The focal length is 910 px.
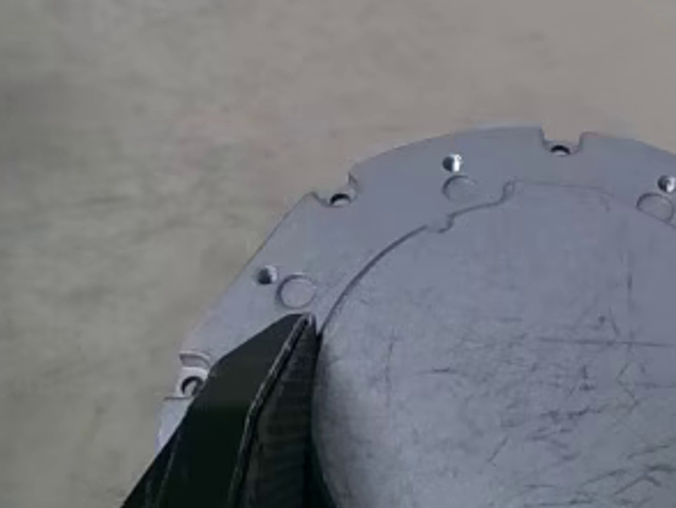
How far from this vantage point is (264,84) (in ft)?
0.58

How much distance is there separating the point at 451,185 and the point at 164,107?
0.08 meters

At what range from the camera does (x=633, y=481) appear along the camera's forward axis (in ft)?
0.30

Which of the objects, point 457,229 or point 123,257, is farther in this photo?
point 123,257

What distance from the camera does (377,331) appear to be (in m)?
0.10

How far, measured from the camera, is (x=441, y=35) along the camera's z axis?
182 mm

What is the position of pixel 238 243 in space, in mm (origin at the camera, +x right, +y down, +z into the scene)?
(-16, -2, 154)

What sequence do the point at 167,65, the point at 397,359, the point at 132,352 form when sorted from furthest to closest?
the point at 167,65
the point at 132,352
the point at 397,359

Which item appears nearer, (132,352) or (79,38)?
(132,352)

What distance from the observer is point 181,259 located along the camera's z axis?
153mm

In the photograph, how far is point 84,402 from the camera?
5.46 inches

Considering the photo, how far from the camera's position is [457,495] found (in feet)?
0.30

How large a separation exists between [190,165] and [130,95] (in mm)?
23

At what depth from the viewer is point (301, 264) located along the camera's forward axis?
0.12 metres

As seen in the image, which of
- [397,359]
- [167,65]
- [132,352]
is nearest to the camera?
[397,359]

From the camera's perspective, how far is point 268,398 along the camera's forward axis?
88 mm

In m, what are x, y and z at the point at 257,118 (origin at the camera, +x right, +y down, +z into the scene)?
(-0.015, -0.025, 0.172)

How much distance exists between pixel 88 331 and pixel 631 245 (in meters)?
0.08

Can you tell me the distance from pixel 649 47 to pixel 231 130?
8.3 centimetres

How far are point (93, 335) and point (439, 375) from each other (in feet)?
0.22

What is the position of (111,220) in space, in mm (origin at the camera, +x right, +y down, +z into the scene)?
(-38, -6, 160)

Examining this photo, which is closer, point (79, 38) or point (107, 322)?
point (107, 322)

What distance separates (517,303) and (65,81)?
4.50 inches
